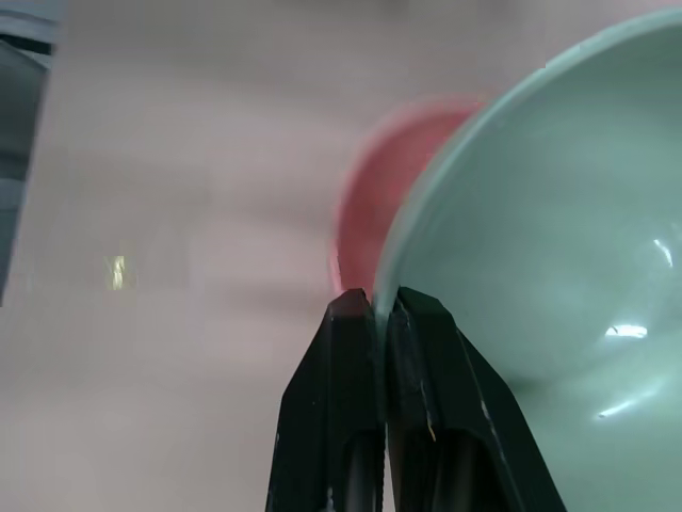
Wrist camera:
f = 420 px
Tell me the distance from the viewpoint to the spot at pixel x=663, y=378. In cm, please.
13.1 cm

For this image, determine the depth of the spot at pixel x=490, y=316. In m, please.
0.122 m

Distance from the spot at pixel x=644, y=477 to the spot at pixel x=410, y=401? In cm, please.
12.3 cm

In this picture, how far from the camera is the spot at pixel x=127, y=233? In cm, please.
18.9 cm

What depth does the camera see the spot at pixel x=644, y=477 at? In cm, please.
13.4 cm

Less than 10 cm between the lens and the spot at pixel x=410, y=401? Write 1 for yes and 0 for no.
1

